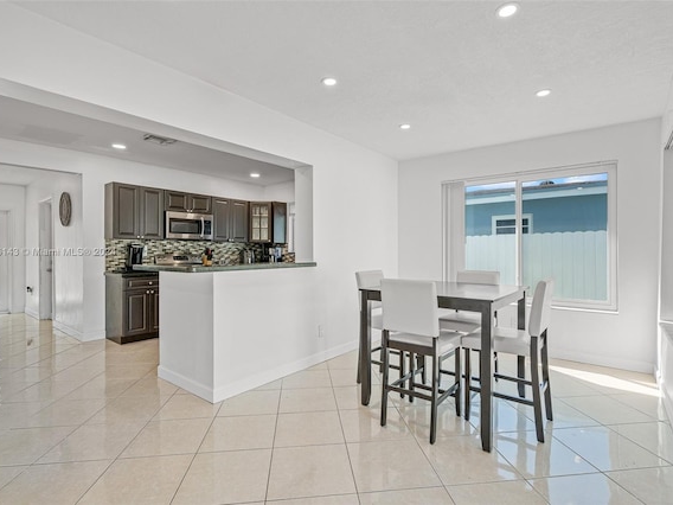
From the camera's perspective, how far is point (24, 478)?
2009mm

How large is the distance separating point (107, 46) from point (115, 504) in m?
2.63

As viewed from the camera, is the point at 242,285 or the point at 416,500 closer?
the point at 416,500

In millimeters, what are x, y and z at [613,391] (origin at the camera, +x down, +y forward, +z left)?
(1217, 3103, -2422)

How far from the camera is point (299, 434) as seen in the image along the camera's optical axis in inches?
96.3

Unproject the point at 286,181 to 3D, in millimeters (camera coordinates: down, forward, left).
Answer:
(-1352, 6935, 958)

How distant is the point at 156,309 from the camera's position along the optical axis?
5218mm

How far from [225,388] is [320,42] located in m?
2.72

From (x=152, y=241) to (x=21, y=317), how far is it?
3.56 m

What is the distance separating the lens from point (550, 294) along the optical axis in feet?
8.39

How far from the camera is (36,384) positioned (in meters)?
3.37

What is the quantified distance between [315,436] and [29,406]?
2.36m

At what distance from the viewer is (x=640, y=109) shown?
11.0 feet

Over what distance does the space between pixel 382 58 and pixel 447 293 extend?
1.75 metres

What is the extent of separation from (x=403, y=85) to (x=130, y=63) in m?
1.99

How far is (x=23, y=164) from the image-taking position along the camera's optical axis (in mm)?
4479

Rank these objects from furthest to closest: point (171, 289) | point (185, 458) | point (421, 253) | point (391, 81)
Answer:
point (421, 253) → point (171, 289) → point (391, 81) → point (185, 458)

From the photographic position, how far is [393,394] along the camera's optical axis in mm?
3125

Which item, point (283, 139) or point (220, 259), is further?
point (220, 259)

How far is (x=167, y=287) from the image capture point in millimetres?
3462

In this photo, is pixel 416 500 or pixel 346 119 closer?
pixel 416 500

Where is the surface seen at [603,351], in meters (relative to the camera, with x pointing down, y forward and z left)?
(1.07, 3.84, -2.89)

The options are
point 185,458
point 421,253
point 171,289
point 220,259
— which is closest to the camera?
point 185,458
